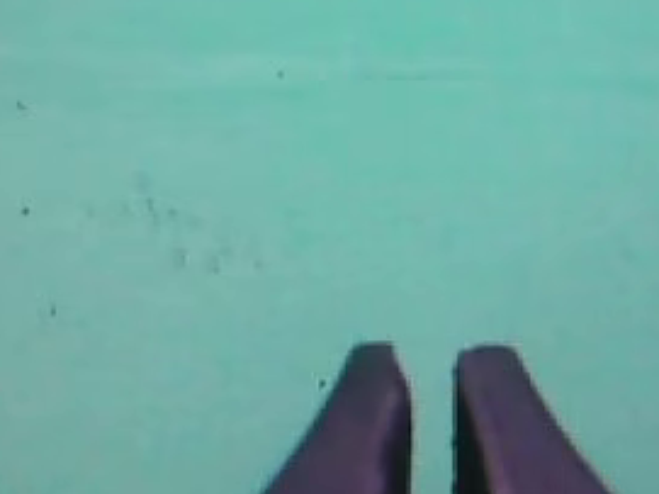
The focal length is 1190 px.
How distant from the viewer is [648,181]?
13.42 inches

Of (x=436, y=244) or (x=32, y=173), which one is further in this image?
(x=32, y=173)

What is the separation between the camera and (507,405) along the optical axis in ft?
0.334

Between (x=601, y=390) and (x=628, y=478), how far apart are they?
2.4 cm

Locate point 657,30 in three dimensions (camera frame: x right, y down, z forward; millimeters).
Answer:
(111, -72, 391)

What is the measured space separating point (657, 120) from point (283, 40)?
0.134m

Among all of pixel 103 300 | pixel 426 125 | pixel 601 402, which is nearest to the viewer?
pixel 601 402

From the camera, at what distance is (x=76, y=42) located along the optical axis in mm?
427

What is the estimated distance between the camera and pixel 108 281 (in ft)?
1.113

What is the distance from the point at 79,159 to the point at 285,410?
0.406 feet

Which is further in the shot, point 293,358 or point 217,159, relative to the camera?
point 217,159

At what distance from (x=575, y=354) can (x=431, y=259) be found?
0.165ft

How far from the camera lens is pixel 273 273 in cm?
33.3

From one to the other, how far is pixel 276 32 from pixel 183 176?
77mm

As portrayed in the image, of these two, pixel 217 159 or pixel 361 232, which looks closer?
pixel 361 232

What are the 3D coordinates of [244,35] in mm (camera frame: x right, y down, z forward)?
(-30, -74, 417)

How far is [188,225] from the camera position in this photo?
351 mm

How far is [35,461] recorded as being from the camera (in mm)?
300

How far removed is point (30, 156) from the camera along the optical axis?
0.383 metres

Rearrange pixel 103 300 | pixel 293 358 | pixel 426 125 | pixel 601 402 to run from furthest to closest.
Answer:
1. pixel 426 125
2. pixel 103 300
3. pixel 293 358
4. pixel 601 402

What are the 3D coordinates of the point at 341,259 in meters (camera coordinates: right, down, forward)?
(0.003, 0.003, 0.334)

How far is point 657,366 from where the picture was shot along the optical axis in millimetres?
294

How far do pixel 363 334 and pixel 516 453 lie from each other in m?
0.219
